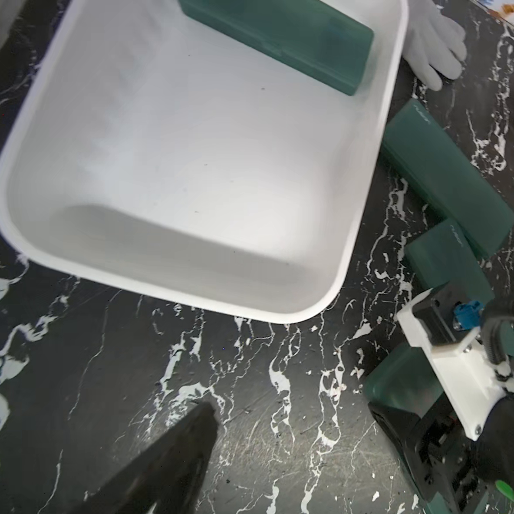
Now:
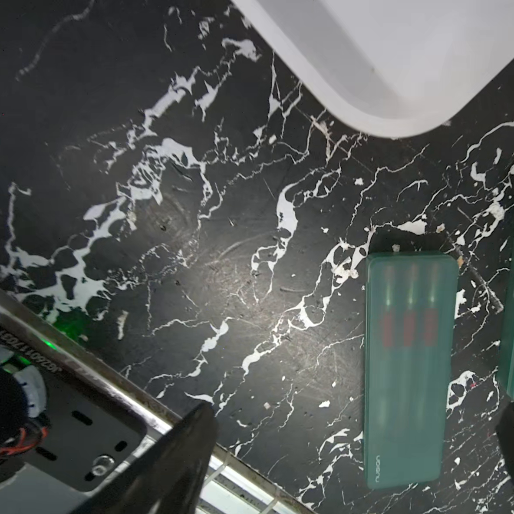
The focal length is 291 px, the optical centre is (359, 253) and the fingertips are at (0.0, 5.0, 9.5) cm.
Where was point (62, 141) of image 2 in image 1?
[111, 438]
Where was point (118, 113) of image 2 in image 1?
[143, 393]
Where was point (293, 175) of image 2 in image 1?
[271, 353]
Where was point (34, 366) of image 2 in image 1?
out of view
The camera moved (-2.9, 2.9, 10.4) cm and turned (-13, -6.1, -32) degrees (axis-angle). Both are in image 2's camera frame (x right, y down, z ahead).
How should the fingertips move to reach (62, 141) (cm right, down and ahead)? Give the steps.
Same point in image 1: (111, 438)
Lens distortion: small, but non-square pixels can throw off triangulation
Depth ≈ 18.4 cm
Right of the camera ≈ -18.8 cm
Down from the camera ≈ -6.6 cm
Offset = (right, down, depth) - fingertips = (-18.8, -6.6, 18.4) - (0.0, 5.0, 9.5) = (-18.8, -11.6, 8.9) cm
Would the fingertips close on that exact spot? no
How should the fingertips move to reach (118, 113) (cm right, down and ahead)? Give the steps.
Same point in image 1: (143, 393)
Lens distortion: small, but non-square pixels can throw off triangulation
Depth ≈ 18.5 cm
Right of the camera ≈ -15.3 cm
Down from the camera ≈ -8.4 cm
Offset = (right, down, depth) - fingertips = (-15.3, -8.4, 18.5) - (0.0, 5.0, 9.5) = (-15.3, -13.4, 9.0) cm
Would the fingertips close on that exact spot? no
